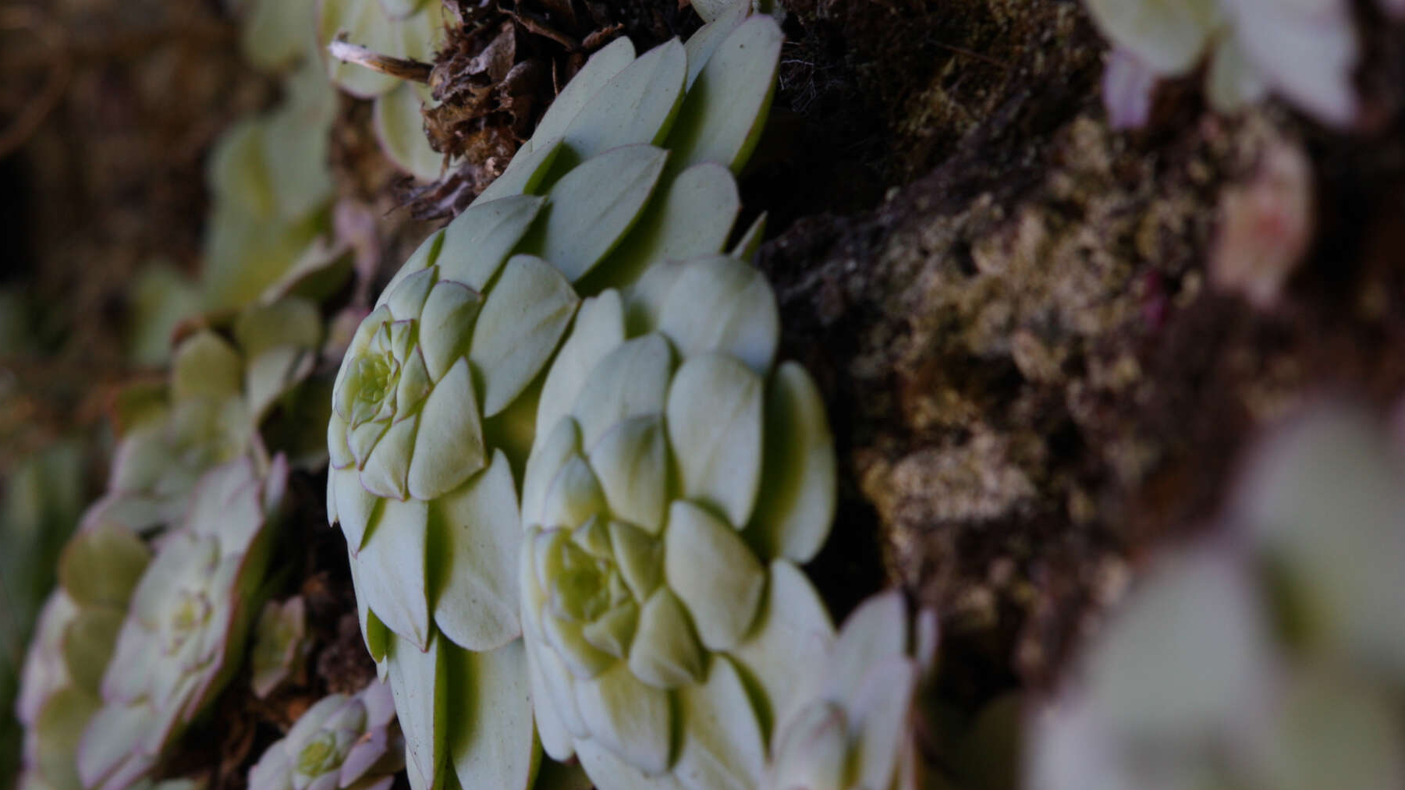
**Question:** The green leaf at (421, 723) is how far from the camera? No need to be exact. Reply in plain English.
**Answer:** Along the camera's viewing axis, the green leaf at (421, 723) is 19 centimetres out.

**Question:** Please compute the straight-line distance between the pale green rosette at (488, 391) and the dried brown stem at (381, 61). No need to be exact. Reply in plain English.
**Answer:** Measured point to point, the pale green rosette at (488, 391) and the dried brown stem at (381, 61) are 6 centimetres apart.

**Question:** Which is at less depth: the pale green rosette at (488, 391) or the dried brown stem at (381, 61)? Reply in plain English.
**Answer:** The nearer to the camera, of the pale green rosette at (488, 391) and the dried brown stem at (381, 61), is the pale green rosette.

